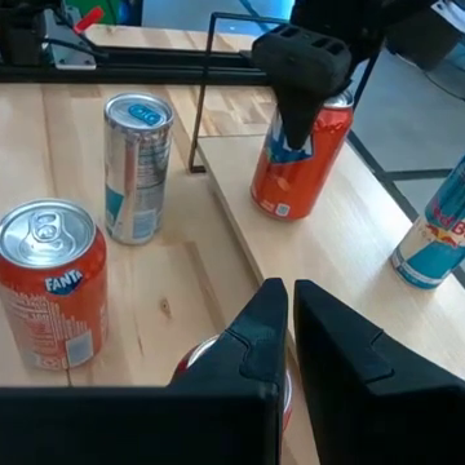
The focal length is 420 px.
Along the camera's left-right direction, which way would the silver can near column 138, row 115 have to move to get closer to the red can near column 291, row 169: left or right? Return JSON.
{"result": "right"}
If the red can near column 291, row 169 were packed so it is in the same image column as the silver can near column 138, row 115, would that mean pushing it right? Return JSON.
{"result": "no"}
